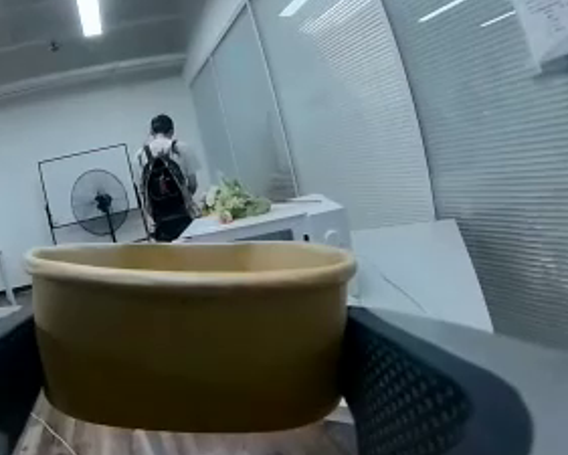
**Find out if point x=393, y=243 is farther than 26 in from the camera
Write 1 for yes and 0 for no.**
1

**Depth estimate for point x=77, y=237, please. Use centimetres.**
It's about 366.0 cm away.

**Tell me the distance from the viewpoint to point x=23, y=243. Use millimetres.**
Point x=23, y=243 sits about 3353 mm away.

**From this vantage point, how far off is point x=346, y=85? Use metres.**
That's 1.554 m.

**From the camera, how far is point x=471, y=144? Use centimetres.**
Depth: 111.2 cm.

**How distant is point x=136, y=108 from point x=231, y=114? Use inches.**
Best guess: 74.0 in.

